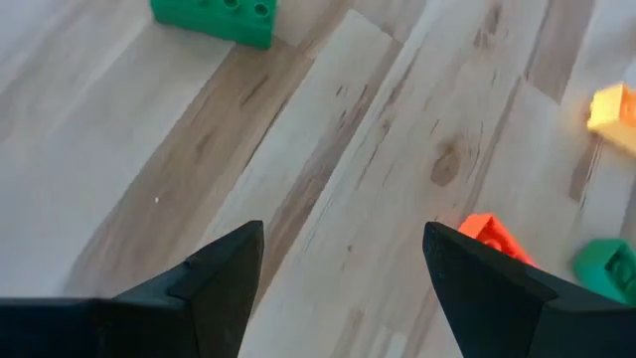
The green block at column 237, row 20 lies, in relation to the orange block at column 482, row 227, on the left side of it in the image.
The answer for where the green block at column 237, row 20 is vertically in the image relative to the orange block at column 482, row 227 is up.
